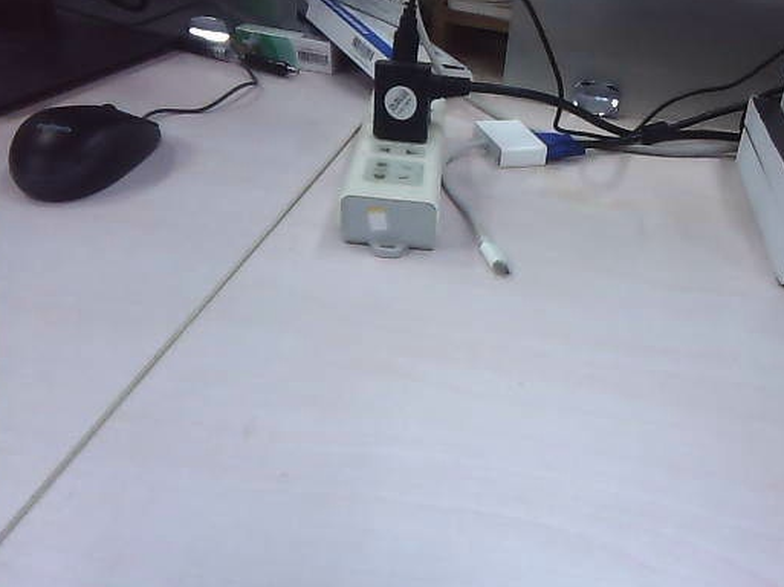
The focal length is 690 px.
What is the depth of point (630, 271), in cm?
42.3
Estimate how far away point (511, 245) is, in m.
0.43
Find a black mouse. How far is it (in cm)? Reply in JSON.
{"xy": [69, 150], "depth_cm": 41.0}
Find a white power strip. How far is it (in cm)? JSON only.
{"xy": [392, 187], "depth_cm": 39.9}
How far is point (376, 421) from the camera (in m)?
0.30
